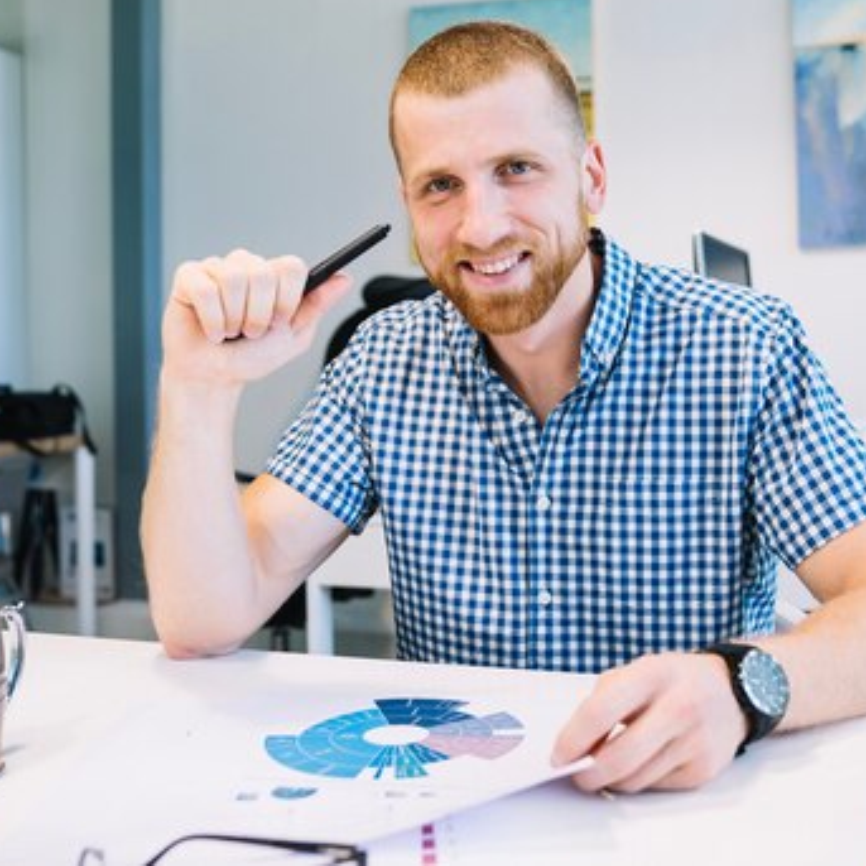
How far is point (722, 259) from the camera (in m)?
2.59
